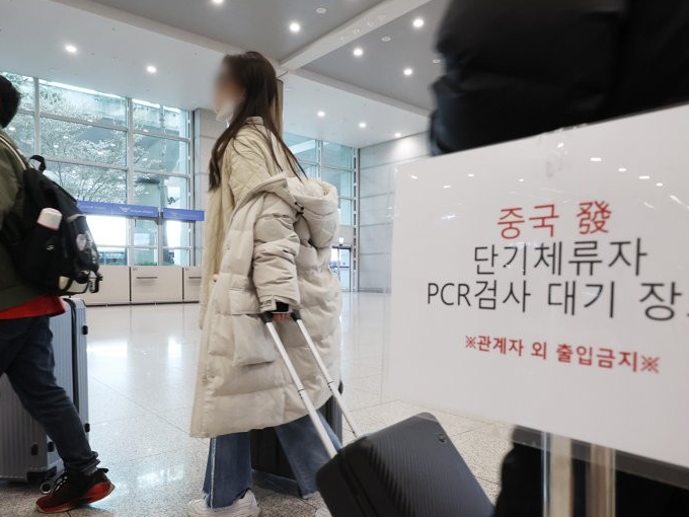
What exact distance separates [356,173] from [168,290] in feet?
33.3

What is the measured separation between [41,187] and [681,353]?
70.1 inches

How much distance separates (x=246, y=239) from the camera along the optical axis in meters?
1.56

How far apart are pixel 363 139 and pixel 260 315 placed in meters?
18.1

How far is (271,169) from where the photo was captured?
5.68 ft

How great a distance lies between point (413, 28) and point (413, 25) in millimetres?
135

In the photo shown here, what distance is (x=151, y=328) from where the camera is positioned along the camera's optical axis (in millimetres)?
6818

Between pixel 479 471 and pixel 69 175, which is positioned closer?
pixel 479 471

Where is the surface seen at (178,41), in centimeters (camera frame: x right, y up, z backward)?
(-351, 455, -1042)

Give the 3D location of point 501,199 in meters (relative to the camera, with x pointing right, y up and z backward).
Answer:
(0.18, 0.07, -0.59)

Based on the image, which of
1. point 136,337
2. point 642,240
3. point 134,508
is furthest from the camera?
point 136,337

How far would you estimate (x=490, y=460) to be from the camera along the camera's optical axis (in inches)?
83.5

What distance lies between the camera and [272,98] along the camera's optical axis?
1.83 m

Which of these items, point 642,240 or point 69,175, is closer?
point 642,240

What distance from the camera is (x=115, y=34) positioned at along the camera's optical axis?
10.1 metres

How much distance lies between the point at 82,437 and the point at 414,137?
18.1 meters

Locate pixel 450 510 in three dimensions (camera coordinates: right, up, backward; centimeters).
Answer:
(21, -49, -93)

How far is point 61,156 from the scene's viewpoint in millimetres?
13002

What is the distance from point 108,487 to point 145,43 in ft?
35.6

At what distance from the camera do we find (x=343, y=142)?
19593 mm

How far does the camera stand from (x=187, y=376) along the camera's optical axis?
3719mm

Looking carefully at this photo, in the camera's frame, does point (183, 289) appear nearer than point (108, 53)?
No

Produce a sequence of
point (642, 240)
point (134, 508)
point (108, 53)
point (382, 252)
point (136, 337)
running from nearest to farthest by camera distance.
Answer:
point (642, 240)
point (382, 252)
point (134, 508)
point (136, 337)
point (108, 53)
